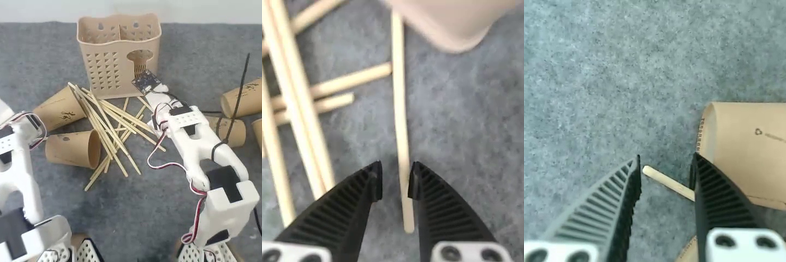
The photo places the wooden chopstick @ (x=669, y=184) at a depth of 16 centimeters.
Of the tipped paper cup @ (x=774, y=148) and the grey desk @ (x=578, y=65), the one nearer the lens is the tipped paper cup.
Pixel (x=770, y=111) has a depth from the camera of 12 centimeters.
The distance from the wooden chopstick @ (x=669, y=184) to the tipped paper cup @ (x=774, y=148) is 7 centimeters.
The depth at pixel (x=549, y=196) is 15 centimeters.
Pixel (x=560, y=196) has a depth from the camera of 15 centimeters.
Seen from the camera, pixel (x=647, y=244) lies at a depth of 16 centimeters.
